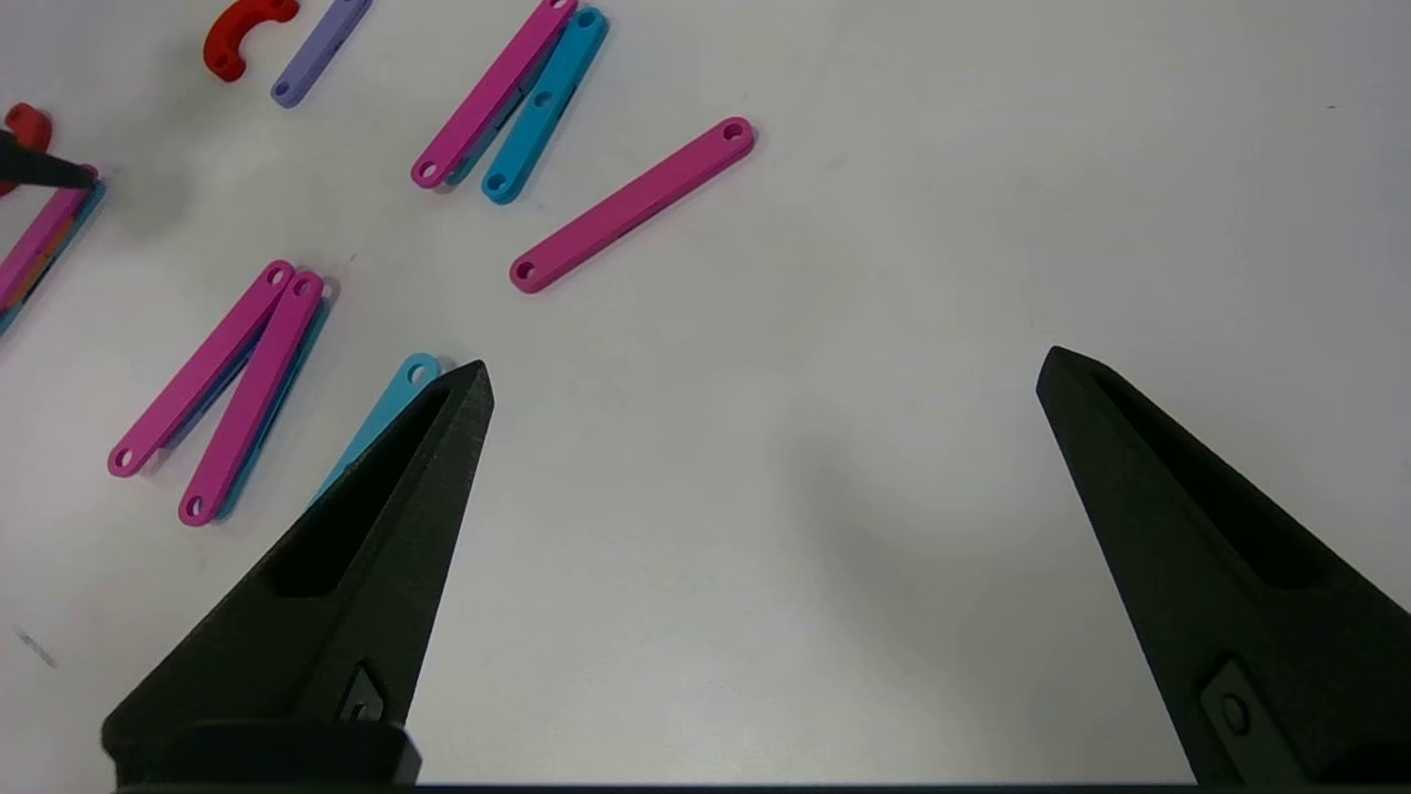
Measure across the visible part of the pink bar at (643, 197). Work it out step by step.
True size ≈ 12.7 cm
Opposite edges: (514, 284), (751, 126)
Apparent size = √((751 − 514)² + (284 − 126)²) = 285 px
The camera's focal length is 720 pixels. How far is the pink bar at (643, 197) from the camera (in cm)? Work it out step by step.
Depth = focal length × true size ÷ apparent size = 720 × 12.7 ÷ 285 = 32.1 cm
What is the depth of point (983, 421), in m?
0.259
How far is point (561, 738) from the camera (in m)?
0.257
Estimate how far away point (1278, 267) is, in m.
0.253
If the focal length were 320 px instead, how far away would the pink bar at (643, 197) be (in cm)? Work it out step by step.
Depth = focal length × true size ÷ apparent size = 320 × 12.7 ÷ 285 = 14.3 cm
